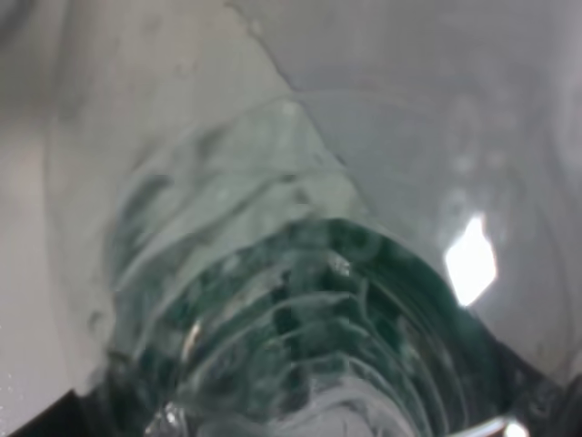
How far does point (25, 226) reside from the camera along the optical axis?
19.1 centimetres

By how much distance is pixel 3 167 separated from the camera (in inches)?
7.21

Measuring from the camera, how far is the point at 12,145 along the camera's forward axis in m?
0.184

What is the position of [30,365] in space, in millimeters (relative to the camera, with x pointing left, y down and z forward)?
(92, 51, 197)

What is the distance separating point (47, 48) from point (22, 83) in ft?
0.049

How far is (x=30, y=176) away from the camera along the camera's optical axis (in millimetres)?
190

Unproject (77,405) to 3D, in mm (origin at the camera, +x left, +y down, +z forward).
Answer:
(36, 31, 93)

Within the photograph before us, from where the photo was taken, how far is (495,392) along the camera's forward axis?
11.1 centimetres

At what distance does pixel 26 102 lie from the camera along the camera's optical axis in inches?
7.33

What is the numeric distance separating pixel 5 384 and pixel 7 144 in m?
0.081

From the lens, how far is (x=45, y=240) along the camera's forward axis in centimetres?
19.6

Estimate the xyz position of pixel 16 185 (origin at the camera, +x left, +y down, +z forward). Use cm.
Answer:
(9.2, -1.1, 18.7)

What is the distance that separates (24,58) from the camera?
0.184m

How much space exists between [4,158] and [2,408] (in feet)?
0.410

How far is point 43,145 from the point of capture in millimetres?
192
